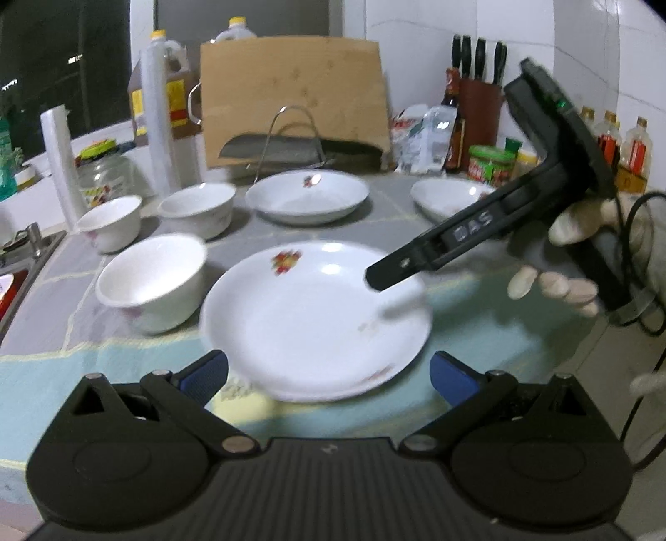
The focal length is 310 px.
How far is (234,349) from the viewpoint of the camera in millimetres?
215

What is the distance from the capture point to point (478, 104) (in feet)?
1.83

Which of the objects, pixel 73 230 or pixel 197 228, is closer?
pixel 197 228

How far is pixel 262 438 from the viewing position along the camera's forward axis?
17.0 centimetres

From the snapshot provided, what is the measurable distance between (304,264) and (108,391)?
24.0 centimetres

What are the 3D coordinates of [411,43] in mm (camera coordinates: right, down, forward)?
(170, -514, 545)

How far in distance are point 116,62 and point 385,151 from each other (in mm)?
650

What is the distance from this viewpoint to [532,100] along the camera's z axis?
0.11m

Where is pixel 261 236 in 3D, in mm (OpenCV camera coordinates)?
(-92, -46, 387)

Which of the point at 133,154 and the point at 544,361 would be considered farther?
the point at 133,154

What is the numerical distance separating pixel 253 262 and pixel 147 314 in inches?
4.31

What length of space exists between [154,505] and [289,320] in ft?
0.71

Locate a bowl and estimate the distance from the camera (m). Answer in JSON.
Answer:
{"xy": [152, 281], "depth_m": 0.301}

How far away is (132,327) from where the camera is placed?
0.773 feet

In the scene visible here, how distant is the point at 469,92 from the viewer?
21.39 inches

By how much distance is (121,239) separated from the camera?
0.36 m

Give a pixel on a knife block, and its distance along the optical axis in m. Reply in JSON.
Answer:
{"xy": [479, 104], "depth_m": 0.558}

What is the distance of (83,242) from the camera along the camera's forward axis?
406 millimetres

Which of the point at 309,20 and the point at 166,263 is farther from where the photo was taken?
the point at 309,20
